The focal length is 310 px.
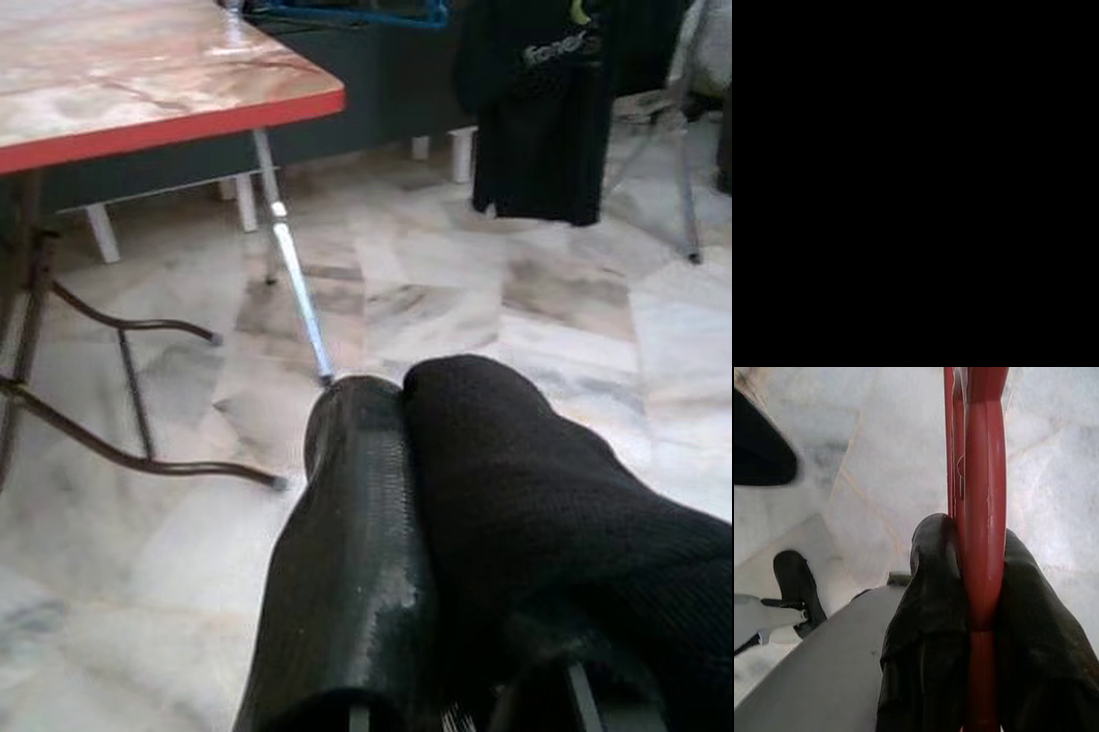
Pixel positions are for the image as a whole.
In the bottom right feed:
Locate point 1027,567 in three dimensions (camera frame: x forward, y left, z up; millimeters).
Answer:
(66, -24, -4)

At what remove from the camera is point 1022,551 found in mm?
72

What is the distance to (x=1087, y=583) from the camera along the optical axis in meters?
0.642

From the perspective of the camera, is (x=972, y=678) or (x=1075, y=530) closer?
(x=972, y=678)

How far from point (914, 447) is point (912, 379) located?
0.447 ft

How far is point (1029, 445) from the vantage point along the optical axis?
612mm

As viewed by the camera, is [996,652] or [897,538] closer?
[996,652]

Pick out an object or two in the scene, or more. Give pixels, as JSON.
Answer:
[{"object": "red hanger", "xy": [983, 480]}]

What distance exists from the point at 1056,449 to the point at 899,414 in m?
0.327

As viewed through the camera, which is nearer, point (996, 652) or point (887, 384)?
point (996, 652)

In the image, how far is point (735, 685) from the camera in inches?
26.86

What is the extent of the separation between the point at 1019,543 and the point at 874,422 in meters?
0.613

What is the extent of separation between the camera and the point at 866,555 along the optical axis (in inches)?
25.27

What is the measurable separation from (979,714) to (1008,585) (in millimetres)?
27

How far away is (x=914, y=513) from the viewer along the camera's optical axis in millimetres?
631

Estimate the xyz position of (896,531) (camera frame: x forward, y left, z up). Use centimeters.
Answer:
(63.6, 4.2, 3.6)

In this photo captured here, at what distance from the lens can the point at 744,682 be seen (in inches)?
26.78

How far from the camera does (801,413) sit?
2.066 ft
